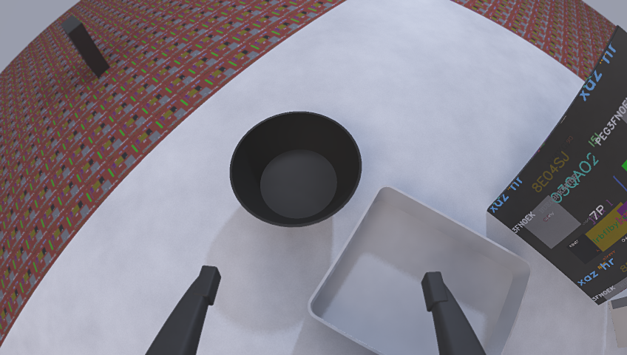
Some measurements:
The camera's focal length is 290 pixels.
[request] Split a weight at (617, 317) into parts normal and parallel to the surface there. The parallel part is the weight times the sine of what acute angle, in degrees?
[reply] 90
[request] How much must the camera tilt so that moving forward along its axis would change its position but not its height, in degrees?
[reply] 62
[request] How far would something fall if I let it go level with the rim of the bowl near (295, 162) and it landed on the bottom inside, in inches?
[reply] 1
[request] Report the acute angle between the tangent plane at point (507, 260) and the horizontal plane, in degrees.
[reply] 90
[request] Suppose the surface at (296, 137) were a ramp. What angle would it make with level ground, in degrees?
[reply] 60
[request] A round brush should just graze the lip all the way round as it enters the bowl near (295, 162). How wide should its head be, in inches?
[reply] 3
